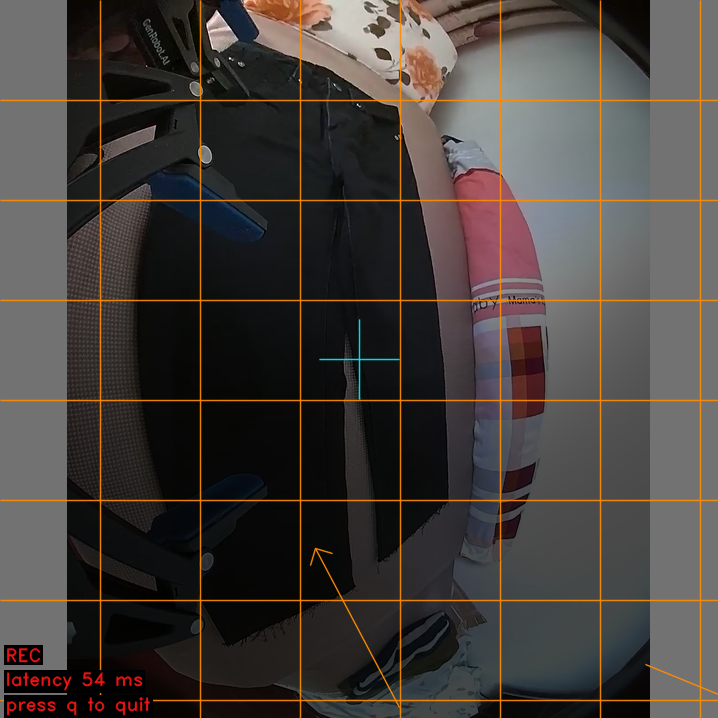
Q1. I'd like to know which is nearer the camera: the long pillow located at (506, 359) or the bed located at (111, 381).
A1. the bed

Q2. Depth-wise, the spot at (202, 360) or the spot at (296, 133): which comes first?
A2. the spot at (202, 360)

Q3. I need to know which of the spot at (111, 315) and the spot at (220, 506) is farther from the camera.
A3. the spot at (111, 315)

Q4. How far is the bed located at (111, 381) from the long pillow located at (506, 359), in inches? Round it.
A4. 22 in

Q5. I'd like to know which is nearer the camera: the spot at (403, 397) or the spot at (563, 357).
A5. the spot at (403, 397)

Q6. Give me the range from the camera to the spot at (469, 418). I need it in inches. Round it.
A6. 20 in

